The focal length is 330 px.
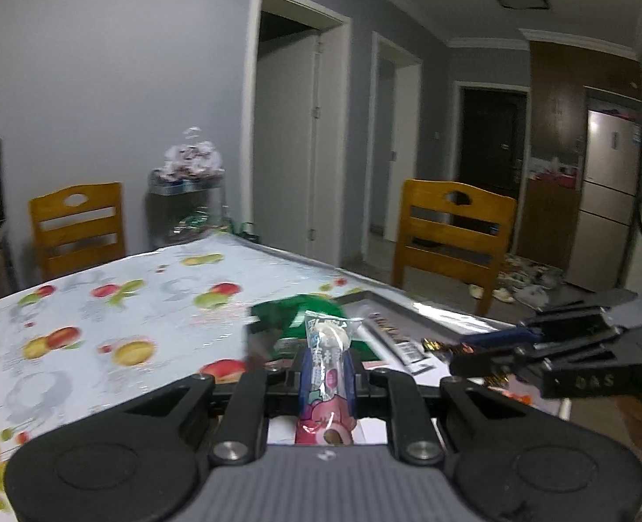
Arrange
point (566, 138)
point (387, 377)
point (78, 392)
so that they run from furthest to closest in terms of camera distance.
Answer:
point (566, 138), point (78, 392), point (387, 377)

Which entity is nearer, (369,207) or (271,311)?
(271,311)

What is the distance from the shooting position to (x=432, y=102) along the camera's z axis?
3.30m

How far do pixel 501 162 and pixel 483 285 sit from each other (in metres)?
3.14

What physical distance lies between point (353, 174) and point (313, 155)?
354 millimetres

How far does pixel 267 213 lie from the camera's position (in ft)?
9.65

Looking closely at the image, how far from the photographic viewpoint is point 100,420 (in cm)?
5.8

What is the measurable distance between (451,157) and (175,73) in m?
3.41

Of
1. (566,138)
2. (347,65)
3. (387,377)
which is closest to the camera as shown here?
(387,377)

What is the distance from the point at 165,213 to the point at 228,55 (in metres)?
0.94

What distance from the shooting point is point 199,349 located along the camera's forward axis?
0.37 metres

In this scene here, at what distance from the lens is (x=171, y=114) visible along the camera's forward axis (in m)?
1.38

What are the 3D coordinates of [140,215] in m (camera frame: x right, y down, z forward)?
(-0.868, -0.227, 1.402)

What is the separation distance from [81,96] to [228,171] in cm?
93.0

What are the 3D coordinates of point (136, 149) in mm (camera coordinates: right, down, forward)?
(-859, -530, 1292)

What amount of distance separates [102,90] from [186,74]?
45.0 centimetres

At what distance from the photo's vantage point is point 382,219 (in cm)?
356.8

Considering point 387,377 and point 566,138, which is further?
point 566,138

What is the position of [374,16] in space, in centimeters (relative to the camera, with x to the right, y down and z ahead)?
(45.3, -215.3, 225.8)

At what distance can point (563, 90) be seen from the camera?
232.5 cm

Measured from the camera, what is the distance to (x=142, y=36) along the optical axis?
111.3cm

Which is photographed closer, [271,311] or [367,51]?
[271,311]

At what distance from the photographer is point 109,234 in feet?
3.81
